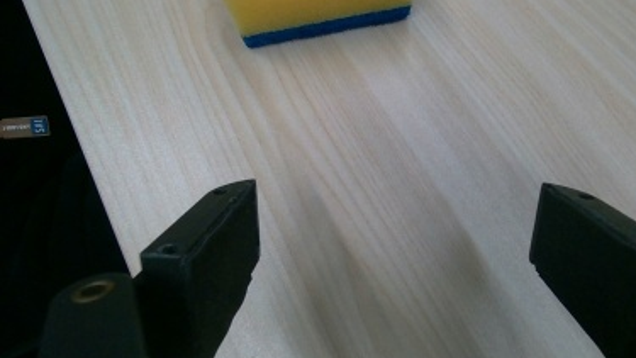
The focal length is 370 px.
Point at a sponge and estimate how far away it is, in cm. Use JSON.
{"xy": [289, 4], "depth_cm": 13.1}
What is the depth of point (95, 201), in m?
0.22
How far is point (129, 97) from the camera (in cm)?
14.6
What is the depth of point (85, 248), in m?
0.21
